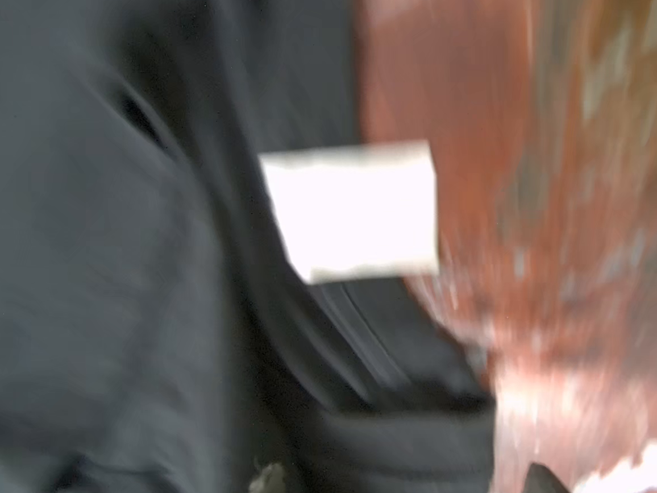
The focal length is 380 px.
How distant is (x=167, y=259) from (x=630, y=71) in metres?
0.144

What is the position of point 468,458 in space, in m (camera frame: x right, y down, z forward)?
(0.048, 0.068, 0.122)

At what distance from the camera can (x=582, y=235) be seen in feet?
0.318

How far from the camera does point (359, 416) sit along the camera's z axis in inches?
5.29

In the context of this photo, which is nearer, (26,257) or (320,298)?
(320,298)

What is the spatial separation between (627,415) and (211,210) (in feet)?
0.461

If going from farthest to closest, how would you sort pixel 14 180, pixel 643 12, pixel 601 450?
1. pixel 14 180
2. pixel 601 450
3. pixel 643 12

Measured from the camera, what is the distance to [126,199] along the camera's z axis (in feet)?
0.444

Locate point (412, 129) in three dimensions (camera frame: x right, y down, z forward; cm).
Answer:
(2.5, -3.2, 11.0)

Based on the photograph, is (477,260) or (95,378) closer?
(477,260)

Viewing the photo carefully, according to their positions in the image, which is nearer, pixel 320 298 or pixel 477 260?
pixel 477 260

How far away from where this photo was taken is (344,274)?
0.126m

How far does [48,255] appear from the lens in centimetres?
15.2

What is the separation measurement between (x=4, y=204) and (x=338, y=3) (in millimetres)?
129

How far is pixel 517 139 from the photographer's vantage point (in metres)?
0.100

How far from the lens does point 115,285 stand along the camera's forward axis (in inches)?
5.70

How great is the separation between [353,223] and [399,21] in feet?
0.181

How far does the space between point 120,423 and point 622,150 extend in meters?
0.193

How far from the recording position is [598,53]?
0.088 metres

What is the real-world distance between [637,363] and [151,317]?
0.157 m

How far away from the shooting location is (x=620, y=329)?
9.7 cm

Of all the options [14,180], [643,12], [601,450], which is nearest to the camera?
[643,12]

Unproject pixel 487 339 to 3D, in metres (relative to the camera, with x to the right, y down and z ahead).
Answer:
(0.050, 0.028, 0.114)
